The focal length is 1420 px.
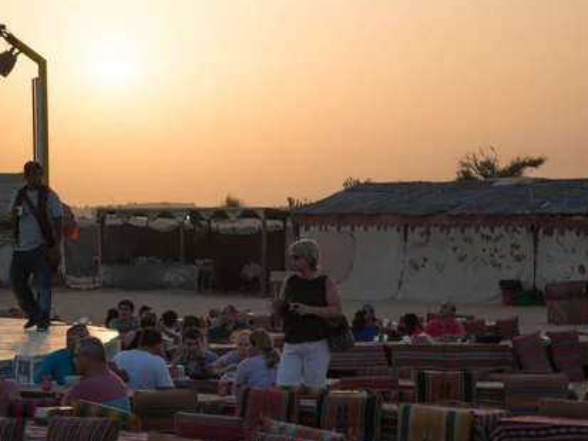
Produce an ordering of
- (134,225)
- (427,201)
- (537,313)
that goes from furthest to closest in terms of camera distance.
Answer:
1. (134,225)
2. (427,201)
3. (537,313)

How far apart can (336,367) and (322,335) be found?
4.00m

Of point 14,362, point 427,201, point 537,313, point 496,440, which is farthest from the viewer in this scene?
point 427,201

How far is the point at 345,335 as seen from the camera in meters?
8.91

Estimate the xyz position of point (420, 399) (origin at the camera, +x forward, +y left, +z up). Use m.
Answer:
(8.34, -0.74, -1.05)

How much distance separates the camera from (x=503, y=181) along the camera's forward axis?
35.1m

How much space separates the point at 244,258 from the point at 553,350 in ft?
77.9

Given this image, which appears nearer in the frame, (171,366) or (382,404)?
(382,404)

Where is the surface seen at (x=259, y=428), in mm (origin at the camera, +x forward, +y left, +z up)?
(7021, 169, -1034)

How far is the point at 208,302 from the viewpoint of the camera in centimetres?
3148

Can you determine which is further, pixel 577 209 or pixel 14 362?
pixel 577 209

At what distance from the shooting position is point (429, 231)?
31.8 meters

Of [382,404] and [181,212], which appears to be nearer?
[382,404]

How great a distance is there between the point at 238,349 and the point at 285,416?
386 cm

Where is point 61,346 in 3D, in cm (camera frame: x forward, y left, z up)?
(1154, 189, -103)

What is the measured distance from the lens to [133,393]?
8458 millimetres

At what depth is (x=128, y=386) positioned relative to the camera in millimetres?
9448

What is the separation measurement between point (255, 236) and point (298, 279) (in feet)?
94.4

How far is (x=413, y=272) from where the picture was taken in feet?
105

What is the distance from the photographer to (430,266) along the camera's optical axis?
3178 cm

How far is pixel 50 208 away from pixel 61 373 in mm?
2087

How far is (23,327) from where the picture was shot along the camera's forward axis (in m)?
13.2

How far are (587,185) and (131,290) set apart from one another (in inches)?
472
